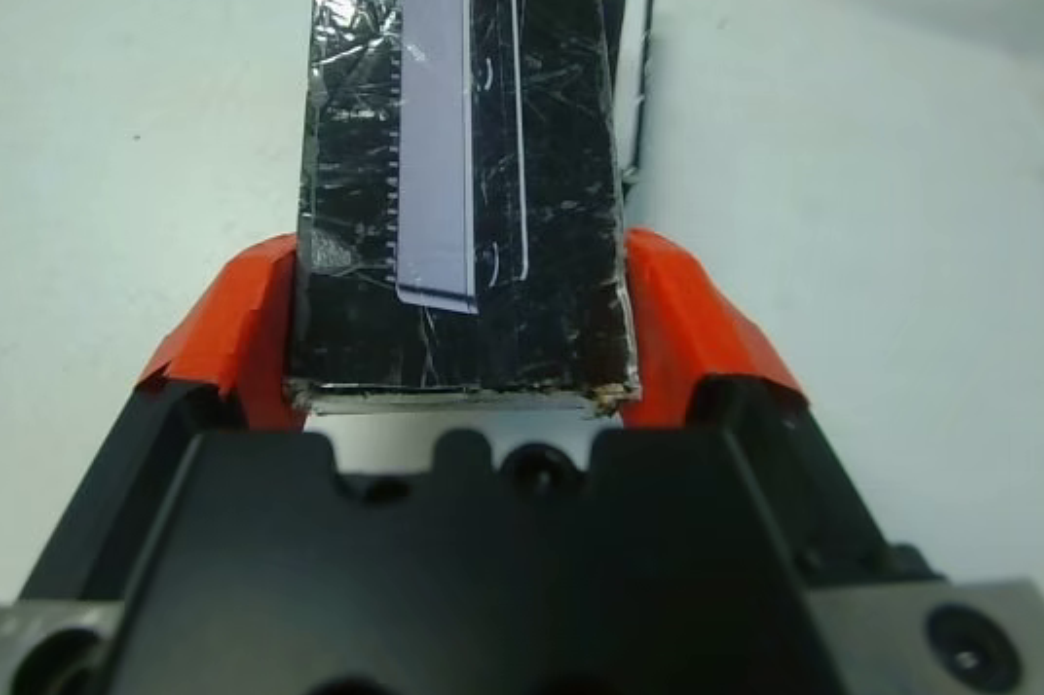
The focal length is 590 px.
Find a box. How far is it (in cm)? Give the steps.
Location: (462, 263)
Edge pixels: (306, 125), (608, 125)
Size in pixels = 608 - 306 = 302 px
True size ≈ 5.8 cm
Depth = focal length × true size / size in pixels = 590 × 5.8 / 302 = 11.3 cm
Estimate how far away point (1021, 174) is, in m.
0.192
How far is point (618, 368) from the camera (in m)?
0.099
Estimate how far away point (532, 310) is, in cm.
10.2
